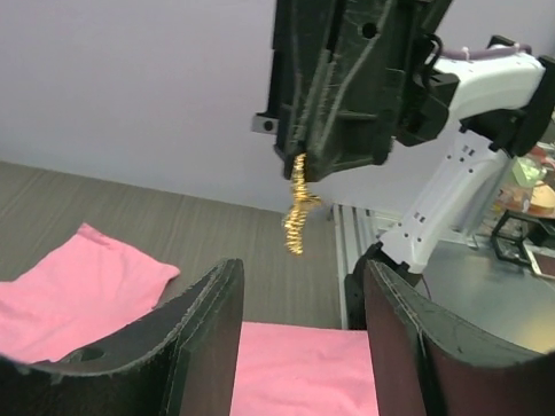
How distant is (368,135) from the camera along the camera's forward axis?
0.233m

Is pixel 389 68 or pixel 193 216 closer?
pixel 389 68

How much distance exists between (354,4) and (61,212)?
0.701 metres

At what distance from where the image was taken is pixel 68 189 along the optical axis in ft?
2.718

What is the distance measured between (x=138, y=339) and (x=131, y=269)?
2.121 ft

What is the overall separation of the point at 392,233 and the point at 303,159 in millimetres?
453

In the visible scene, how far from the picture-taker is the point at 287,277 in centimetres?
74.6

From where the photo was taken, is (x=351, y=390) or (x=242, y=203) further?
(x=242, y=203)

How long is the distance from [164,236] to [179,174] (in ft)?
0.540

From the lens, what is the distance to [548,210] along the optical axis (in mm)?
1012

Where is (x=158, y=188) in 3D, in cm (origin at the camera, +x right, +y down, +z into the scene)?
(-22.9, -3.8, 89.4)

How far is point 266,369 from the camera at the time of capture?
0.595 meters

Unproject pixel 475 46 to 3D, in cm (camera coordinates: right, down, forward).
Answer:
(32.8, -26.9, 72.2)

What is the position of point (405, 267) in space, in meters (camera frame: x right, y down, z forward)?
(0.169, 0.079, 0.582)

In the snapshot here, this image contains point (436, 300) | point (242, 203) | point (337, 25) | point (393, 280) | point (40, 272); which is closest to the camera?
point (393, 280)

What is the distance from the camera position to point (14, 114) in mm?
847

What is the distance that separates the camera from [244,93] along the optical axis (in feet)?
2.596

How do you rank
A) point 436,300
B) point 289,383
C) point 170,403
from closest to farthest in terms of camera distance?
point 170,403
point 289,383
point 436,300

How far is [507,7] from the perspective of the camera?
26.94 inches

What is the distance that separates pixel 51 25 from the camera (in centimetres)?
75.0

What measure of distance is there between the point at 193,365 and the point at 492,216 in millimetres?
978

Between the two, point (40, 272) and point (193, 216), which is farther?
point (193, 216)

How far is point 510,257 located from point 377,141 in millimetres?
781
